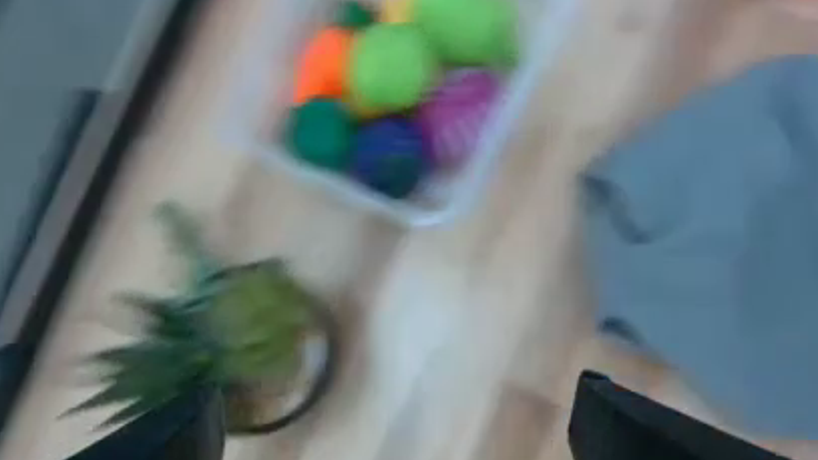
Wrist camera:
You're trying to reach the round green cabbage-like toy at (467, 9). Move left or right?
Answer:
right
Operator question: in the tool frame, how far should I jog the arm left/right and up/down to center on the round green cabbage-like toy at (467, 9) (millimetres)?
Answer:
67 millimeters to the right and 82 millimeters up
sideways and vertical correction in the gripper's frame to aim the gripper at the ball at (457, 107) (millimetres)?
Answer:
63 millimeters to the right and 28 millimeters up
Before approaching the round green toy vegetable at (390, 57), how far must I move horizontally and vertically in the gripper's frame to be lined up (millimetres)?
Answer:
22 millimeters to the right and 56 millimeters up
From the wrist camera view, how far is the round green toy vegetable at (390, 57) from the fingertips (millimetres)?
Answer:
303 millimeters
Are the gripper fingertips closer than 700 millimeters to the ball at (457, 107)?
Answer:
yes
